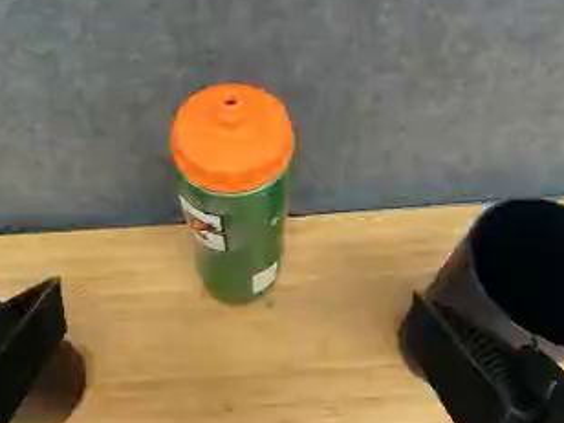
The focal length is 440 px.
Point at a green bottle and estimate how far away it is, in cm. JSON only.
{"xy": [231, 138], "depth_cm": 23.5}
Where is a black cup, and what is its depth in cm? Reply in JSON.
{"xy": [537, 271], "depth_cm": 29.1}
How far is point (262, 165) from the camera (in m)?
0.236
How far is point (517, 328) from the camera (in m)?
0.219
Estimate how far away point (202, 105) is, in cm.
25.2
